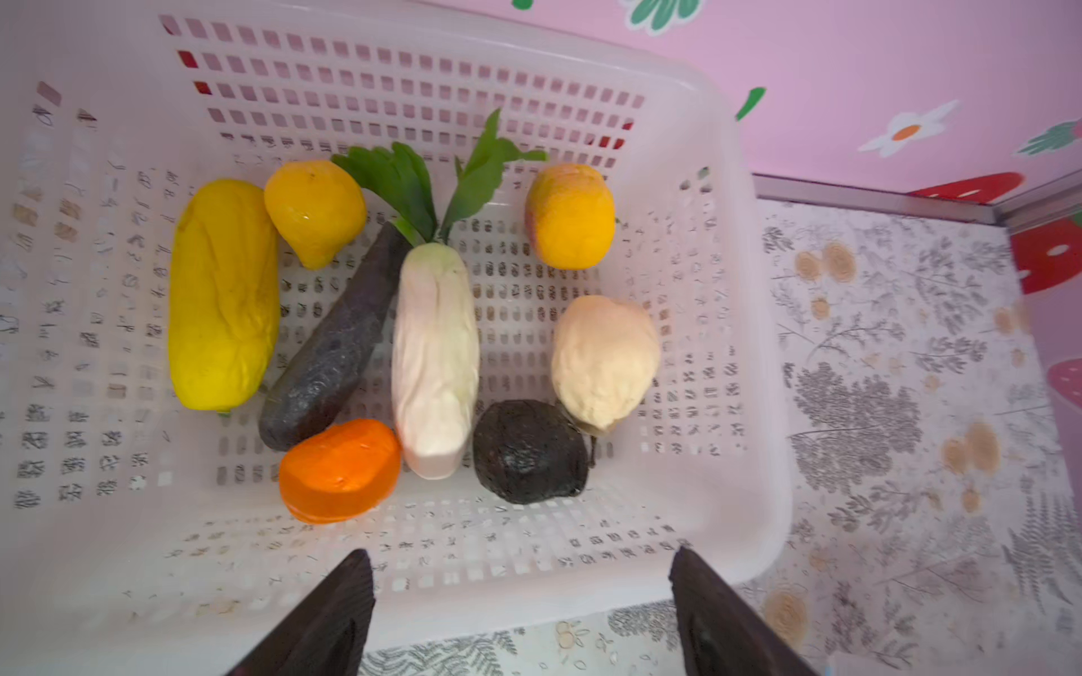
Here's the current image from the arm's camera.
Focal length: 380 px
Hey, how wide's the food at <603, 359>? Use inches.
2.5 in.

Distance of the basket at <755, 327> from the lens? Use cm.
20.0 cm.

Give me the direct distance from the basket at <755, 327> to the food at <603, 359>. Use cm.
8.1 cm.

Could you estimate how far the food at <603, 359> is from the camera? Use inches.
8.8 in.

